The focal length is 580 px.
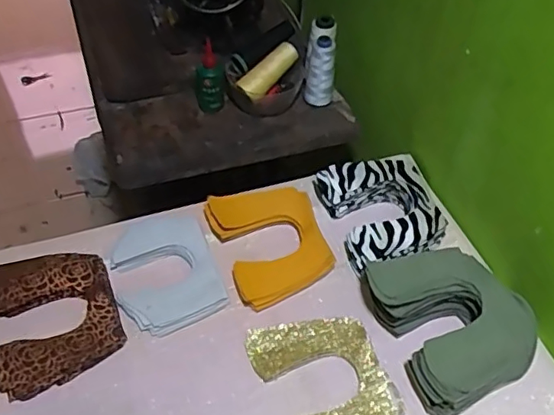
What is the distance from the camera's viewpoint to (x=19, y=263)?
0.70 meters

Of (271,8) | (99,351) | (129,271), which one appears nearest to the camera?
(99,351)

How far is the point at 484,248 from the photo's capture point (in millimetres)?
738

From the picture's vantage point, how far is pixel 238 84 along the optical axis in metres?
0.90

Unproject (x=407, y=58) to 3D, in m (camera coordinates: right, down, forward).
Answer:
(0.195, -0.222, 0.865)

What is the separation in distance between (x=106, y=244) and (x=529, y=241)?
0.51 meters

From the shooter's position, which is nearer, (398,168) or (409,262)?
(409,262)

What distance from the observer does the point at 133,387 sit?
2.079 ft

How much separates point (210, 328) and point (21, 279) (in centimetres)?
23.2

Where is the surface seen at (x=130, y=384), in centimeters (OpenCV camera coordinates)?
(-16.2, 19.7, 63.6)

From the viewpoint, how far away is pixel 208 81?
88.6 cm

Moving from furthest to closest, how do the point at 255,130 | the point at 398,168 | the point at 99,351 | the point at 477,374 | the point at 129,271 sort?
the point at 255,130, the point at 398,168, the point at 129,271, the point at 99,351, the point at 477,374

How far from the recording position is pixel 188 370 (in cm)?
64.9

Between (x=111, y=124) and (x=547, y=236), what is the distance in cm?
64.4

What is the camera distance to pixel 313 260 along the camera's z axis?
72.2cm

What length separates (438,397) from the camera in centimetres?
57.9

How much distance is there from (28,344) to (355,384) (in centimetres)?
36.2

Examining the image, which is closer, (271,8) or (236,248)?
(236,248)

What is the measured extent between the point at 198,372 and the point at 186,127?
413mm

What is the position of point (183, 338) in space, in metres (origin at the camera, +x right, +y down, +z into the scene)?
(-0.109, 0.153, 0.670)

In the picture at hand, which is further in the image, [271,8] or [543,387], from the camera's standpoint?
[271,8]

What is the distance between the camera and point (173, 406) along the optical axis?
0.62m

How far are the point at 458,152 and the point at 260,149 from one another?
292 mm
